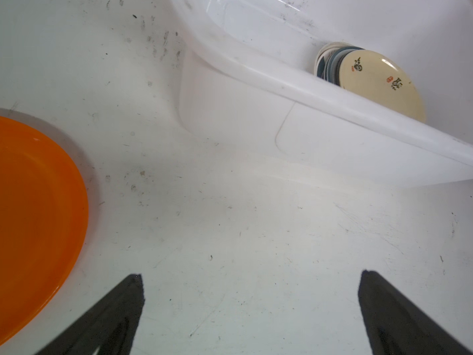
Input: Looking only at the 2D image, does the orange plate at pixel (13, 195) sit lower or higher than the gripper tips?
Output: higher
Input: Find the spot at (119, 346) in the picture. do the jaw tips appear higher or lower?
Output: higher
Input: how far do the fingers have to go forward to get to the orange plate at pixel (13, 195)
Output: around 2.7 in
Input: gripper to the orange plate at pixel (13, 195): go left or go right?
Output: left
